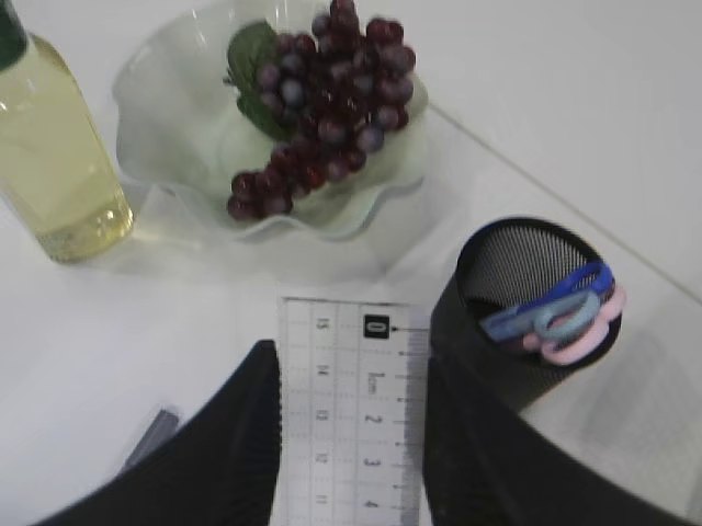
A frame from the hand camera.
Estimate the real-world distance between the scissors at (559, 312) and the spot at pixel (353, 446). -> 174 mm
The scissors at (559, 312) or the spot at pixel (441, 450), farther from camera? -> the scissors at (559, 312)
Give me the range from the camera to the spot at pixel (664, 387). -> 356 mm
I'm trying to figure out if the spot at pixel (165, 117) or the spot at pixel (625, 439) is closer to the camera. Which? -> the spot at pixel (625, 439)
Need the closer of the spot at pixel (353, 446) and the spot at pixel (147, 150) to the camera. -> the spot at pixel (353, 446)
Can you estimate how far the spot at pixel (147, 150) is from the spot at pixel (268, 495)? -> 318 mm
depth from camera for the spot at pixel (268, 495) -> 98 mm
